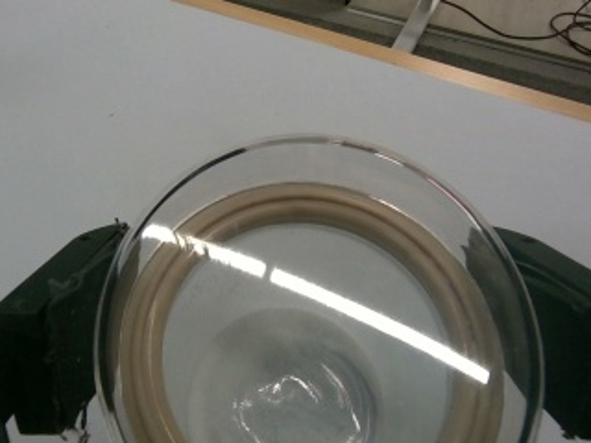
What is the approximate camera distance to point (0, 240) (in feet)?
0.63

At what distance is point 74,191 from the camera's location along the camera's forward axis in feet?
0.69

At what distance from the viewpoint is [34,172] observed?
8.49 inches

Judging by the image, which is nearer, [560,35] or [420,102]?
[420,102]

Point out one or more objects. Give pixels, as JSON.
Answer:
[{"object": "clear glass jar", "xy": [316, 305]}]

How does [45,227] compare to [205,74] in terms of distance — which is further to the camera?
[205,74]

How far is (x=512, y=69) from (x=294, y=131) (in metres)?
1.45

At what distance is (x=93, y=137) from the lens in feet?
0.77

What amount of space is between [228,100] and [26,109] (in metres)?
0.13

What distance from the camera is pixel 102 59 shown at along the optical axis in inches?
10.79

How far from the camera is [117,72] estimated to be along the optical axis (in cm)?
26.7

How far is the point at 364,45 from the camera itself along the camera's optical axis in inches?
13.15

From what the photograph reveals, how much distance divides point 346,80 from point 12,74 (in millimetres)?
230

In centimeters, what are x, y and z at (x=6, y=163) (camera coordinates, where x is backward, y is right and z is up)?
(-21.8, -16.7, 3.4)

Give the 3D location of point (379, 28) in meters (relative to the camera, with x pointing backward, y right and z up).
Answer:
(-1.474, 0.300, 0.698)

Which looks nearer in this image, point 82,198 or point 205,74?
point 82,198

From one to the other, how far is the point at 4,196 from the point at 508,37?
1.72m

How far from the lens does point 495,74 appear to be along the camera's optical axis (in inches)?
54.44
